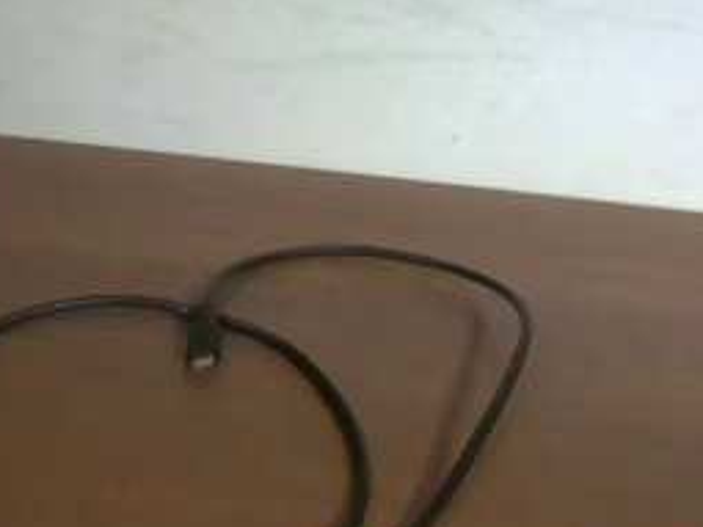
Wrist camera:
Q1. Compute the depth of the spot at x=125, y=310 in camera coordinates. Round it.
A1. The distance between the lens and the spot at x=125, y=310 is 44 centimetres.

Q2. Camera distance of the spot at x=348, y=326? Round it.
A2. Measured from the camera, the spot at x=348, y=326 is 47 centimetres away.

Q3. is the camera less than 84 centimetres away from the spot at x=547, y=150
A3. Yes.

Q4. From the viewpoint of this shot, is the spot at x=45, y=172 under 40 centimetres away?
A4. No.

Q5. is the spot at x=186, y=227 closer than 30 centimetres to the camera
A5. No.

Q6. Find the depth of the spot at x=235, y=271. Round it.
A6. The camera is separated from the spot at x=235, y=271 by 49 centimetres.

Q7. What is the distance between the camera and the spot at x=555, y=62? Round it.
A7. The spot at x=555, y=62 has a depth from the camera of 61 centimetres.

